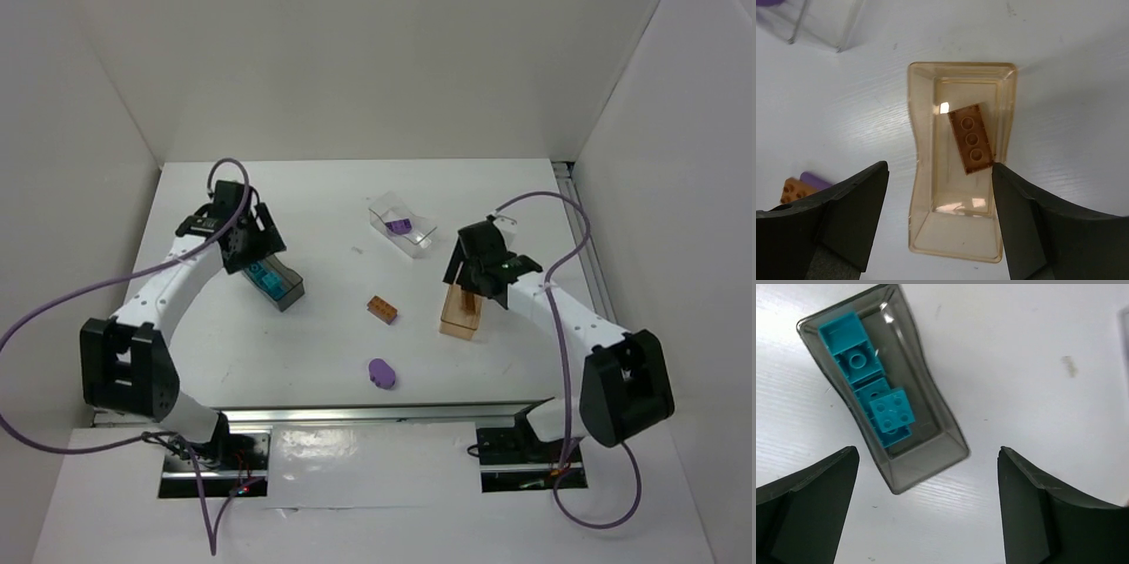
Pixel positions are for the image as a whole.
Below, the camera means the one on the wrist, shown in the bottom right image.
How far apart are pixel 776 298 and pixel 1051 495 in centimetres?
26.3

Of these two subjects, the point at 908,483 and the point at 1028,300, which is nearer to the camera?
the point at 908,483

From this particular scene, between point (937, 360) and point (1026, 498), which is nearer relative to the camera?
point (1026, 498)

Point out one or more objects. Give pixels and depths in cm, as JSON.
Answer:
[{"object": "dark-grey container", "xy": [923, 455], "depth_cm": 27.5}]

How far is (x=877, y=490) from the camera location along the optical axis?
0.990 ft

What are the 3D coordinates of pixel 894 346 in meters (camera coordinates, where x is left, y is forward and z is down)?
(0.048, 0.265, -0.077)

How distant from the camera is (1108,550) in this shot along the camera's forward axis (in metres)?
0.055

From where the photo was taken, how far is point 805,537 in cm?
8.7

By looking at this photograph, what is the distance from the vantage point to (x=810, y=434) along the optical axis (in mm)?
264

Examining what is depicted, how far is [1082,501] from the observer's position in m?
0.078

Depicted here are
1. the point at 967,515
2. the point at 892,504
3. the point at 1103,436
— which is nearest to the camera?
the point at 892,504

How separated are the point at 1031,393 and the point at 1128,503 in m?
0.266

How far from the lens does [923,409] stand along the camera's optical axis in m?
0.291

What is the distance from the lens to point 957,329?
278mm

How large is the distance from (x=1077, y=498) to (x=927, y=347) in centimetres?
22.5

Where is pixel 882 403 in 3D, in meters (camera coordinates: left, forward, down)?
(0.052, 0.229, -0.018)

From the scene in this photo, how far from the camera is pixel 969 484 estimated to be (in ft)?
1.098

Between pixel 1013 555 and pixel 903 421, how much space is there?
15.4cm
